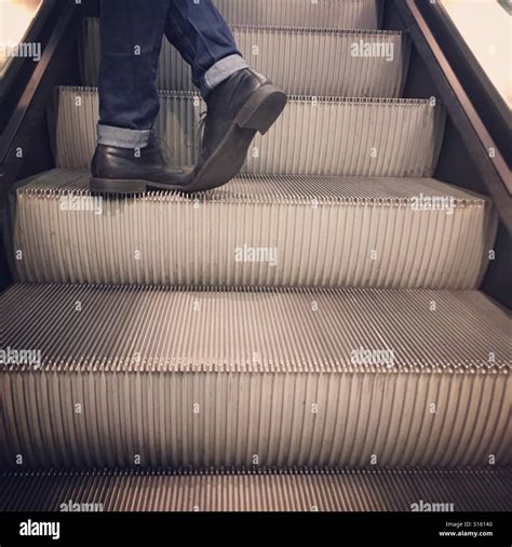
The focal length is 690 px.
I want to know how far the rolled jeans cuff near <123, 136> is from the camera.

1.42 m

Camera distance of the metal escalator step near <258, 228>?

1.42 m

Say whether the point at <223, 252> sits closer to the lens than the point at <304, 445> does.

no

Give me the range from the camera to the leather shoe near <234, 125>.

1.38 m

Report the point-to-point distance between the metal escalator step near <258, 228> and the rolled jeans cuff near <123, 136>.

0.34 m

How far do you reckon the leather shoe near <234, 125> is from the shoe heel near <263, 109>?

0.07 m

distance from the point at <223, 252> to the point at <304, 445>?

0.43 m

